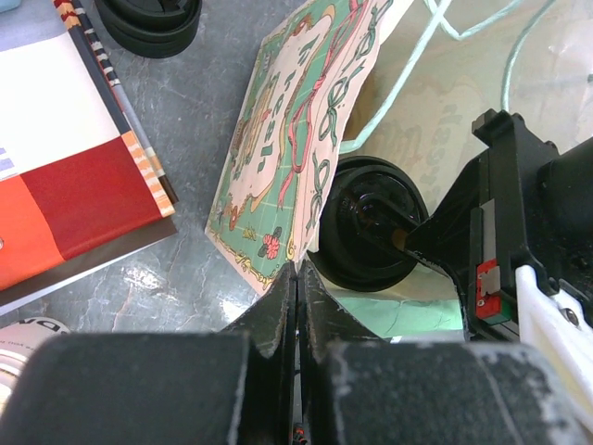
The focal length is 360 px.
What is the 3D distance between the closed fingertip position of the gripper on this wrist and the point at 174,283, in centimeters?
25.6

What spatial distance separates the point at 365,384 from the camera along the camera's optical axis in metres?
0.031

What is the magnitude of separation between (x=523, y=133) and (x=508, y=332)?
0.266ft

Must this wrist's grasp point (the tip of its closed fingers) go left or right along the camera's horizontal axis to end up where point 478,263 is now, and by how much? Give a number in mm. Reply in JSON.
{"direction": "right", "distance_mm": 61}

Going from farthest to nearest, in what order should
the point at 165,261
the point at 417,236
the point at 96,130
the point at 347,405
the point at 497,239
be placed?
the point at 165,261, the point at 96,130, the point at 417,236, the point at 497,239, the point at 347,405

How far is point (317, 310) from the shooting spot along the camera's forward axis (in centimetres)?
9.3

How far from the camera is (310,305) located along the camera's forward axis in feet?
0.316

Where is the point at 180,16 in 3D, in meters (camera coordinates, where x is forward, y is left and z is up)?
(0.306, 0.104, 0.177)

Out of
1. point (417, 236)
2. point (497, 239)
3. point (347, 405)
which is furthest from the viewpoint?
point (417, 236)

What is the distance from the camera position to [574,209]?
113mm

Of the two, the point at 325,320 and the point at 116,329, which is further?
the point at 116,329

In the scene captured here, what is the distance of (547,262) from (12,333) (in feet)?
1.119

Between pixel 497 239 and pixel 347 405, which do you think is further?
pixel 497 239

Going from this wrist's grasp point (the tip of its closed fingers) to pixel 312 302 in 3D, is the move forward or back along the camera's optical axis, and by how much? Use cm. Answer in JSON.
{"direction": "back", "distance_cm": 5.1}

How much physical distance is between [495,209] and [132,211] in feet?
1.031

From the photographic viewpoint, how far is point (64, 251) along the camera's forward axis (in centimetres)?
32.6

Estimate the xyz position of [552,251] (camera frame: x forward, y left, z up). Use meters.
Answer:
(0.112, -0.078, -0.009)

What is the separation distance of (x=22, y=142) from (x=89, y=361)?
0.371 metres

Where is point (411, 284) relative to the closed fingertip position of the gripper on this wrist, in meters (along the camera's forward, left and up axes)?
(0.078, -0.070, -0.019)

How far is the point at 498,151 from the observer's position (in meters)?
0.143

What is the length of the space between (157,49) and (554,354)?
36.7cm

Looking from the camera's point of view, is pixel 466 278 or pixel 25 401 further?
pixel 466 278

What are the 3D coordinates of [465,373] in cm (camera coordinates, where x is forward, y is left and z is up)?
(3.1, -1.4, -1.3)

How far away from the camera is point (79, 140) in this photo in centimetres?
32.7

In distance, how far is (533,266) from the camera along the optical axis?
0.106 meters

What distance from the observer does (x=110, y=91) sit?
329 mm

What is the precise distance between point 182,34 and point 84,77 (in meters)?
0.097
